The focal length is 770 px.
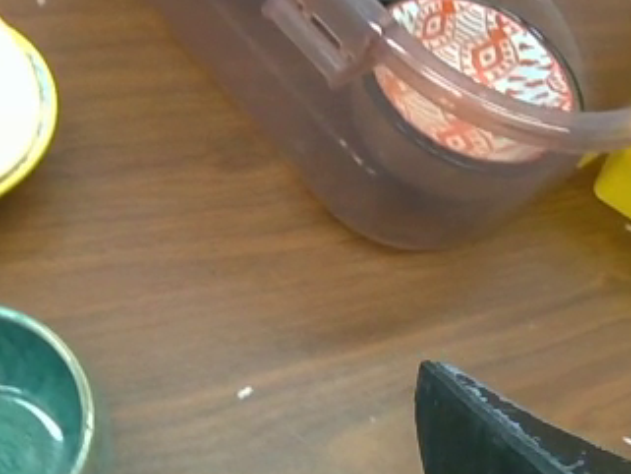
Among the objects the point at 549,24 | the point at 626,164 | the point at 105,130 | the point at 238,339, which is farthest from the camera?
the point at 549,24

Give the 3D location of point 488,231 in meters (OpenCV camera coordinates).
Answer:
(0.099, -0.003, 0.459)

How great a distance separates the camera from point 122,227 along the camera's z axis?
0.41 m

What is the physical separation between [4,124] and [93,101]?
0.09 metres

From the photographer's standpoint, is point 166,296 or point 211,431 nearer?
point 211,431

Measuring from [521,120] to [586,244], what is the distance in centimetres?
21.6

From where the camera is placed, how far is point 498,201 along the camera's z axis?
40.6 cm

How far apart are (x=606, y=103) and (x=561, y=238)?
0.373 ft

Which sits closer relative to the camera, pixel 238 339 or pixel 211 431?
pixel 211 431

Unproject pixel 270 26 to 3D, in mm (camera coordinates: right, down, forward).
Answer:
(-22, -101, 369)

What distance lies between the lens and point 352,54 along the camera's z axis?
1.004 ft

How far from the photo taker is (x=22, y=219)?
1.282ft

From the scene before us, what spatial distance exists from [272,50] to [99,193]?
121mm

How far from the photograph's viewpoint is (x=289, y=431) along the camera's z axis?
378 millimetres

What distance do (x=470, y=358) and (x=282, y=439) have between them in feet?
0.39

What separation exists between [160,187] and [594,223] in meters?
0.27

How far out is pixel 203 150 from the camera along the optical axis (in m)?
0.44

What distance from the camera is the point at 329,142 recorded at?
39.8cm

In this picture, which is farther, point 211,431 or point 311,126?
point 311,126

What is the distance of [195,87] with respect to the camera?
0.46 m

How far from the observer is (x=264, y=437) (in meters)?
0.37

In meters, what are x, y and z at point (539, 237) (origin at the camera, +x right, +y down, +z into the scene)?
(0.134, 0.000, 0.481)

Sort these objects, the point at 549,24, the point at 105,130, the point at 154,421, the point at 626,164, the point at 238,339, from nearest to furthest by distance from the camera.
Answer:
1. the point at 154,421
2. the point at 238,339
3. the point at 105,130
4. the point at 626,164
5. the point at 549,24
